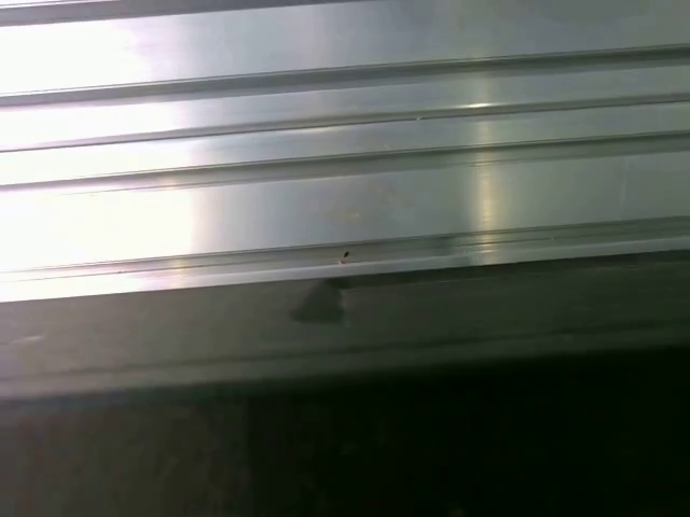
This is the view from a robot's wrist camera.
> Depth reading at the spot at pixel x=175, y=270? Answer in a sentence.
I'd say 22.9 cm.
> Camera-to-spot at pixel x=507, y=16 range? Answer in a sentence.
The camera is 19.5 cm from the spot at pixel x=507, y=16.
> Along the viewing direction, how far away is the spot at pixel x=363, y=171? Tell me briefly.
Around 22.2 cm.
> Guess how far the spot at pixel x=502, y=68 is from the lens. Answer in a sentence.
The depth is 20.1 cm.
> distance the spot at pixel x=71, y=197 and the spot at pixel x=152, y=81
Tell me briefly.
About 7.4 cm apart.
